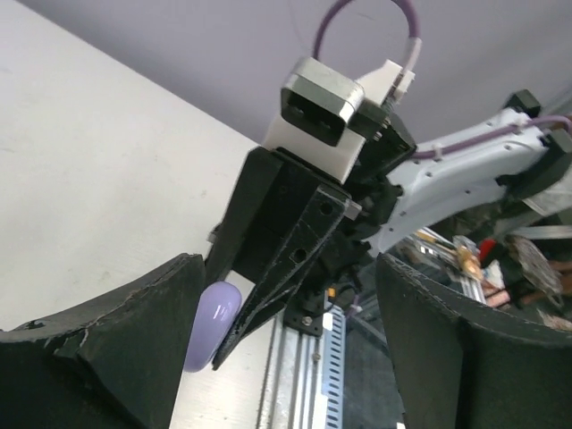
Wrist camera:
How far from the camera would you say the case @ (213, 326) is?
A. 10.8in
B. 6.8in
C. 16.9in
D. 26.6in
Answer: B. 6.8in
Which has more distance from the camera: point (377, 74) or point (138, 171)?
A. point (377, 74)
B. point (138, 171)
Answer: B. point (138, 171)
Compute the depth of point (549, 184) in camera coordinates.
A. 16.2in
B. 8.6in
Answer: A. 16.2in
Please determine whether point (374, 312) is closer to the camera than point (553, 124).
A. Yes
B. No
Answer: B. No
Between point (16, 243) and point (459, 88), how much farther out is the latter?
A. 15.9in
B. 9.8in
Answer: B. 9.8in
